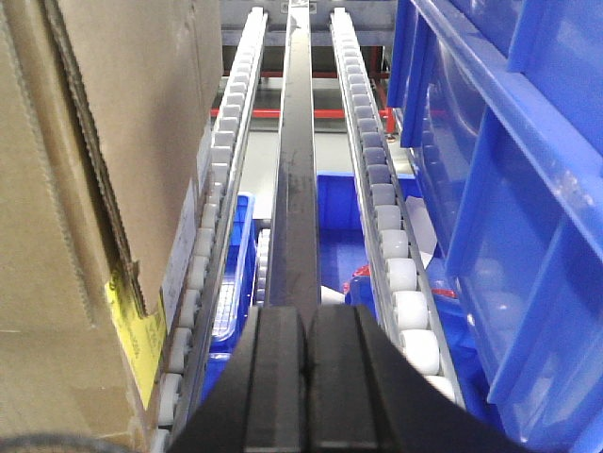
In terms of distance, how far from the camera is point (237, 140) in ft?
1.89

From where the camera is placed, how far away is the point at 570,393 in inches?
8.37

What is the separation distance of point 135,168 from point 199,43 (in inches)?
7.42

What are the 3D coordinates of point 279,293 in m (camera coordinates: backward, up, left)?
(-0.330, -0.059, 0.015)

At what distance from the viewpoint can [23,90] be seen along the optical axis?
139 mm

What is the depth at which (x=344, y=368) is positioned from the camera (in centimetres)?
8.4

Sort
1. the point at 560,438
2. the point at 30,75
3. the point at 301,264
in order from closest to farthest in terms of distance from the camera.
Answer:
the point at 30,75 < the point at 560,438 < the point at 301,264

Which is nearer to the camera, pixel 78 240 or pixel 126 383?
pixel 78 240

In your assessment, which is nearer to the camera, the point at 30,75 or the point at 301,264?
the point at 30,75

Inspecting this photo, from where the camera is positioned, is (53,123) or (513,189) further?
(513,189)

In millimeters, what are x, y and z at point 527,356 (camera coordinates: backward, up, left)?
(-248, -77, -120)

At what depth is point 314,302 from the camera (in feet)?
1.08

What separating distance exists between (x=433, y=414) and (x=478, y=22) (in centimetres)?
30.5

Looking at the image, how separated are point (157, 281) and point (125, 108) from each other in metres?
0.10

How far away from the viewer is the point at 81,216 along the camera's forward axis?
0.17m

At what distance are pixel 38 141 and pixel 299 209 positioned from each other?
0.29 meters

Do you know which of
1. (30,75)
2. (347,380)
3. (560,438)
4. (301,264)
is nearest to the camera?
(347,380)

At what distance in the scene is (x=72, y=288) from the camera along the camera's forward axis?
0.18 m

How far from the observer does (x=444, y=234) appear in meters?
0.40

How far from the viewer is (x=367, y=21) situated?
37.18 inches

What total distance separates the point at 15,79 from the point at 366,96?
53.7 centimetres

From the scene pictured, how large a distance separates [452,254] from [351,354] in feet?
0.91

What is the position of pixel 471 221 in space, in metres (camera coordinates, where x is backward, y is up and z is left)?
(-0.320, -0.007, -0.117)
